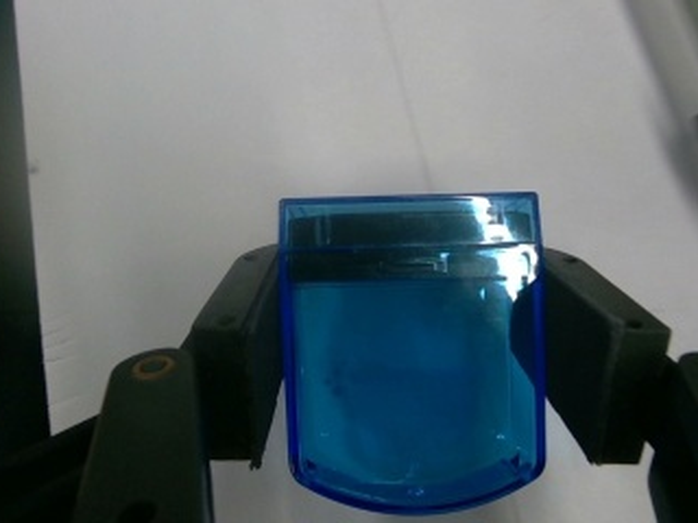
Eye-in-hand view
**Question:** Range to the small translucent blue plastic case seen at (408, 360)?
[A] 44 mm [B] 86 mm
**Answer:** [B]

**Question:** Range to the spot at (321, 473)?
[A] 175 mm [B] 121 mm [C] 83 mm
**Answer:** [C]

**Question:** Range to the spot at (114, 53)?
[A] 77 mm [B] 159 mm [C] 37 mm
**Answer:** [B]

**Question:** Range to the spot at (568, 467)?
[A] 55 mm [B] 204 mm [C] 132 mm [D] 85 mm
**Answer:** [C]

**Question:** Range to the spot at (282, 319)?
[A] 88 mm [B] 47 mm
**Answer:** [A]

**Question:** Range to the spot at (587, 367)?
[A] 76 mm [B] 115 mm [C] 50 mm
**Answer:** [A]

